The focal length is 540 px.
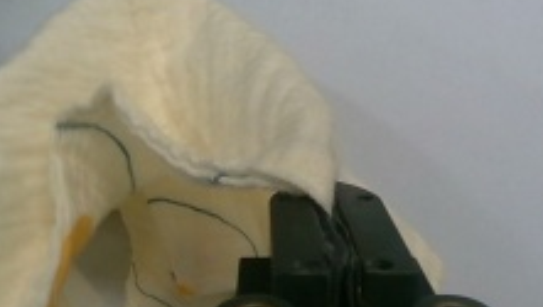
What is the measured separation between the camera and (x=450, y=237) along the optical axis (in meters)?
0.21

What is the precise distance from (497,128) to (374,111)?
0.05 meters

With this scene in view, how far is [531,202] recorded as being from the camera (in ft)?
0.70

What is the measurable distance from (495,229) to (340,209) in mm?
128

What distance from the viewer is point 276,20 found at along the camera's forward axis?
0.951 ft

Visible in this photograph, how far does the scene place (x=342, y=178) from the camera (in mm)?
226

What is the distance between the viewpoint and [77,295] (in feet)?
0.65

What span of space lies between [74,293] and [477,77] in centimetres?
20.2

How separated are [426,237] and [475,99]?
7.8 cm

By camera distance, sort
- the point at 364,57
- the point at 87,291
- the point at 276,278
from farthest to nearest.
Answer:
the point at 364,57 → the point at 87,291 → the point at 276,278

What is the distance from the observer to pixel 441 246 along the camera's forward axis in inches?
8.01

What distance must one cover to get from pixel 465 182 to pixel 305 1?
0.452 feet

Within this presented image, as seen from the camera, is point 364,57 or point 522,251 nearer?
point 522,251

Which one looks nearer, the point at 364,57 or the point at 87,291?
the point at 87,291

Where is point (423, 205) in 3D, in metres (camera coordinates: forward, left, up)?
(0.216, -0.062, -0.021)

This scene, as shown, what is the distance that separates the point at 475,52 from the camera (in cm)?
26.6

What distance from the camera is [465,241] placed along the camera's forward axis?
0.671 ft

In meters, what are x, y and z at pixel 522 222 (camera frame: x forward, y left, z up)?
(0.208, -0.099, -0.027)

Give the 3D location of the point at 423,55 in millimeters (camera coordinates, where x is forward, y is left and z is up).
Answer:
(268, -75, 48)

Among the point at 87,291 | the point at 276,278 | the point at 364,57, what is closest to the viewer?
the point at 276,278

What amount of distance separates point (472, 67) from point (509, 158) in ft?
0.18

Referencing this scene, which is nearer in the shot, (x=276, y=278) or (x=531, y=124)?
(x=276, y=278)

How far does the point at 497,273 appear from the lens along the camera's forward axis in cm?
19.6
